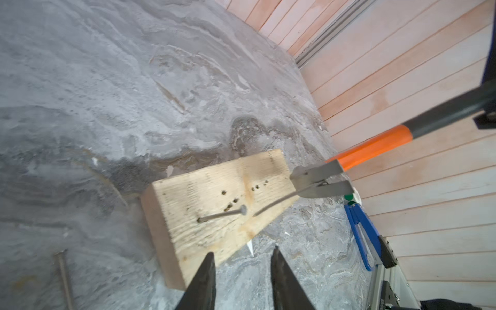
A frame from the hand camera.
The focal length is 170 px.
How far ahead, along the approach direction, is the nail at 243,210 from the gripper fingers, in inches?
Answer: About 1.8 inches, forward only.
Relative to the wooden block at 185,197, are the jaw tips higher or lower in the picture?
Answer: The jaw tips are lower in the picture.
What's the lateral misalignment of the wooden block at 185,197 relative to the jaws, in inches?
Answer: 1.9 inches to the left.
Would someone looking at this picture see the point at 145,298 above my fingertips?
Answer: No.
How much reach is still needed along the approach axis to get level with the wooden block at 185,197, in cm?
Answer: 5.3 centimeters ahead.
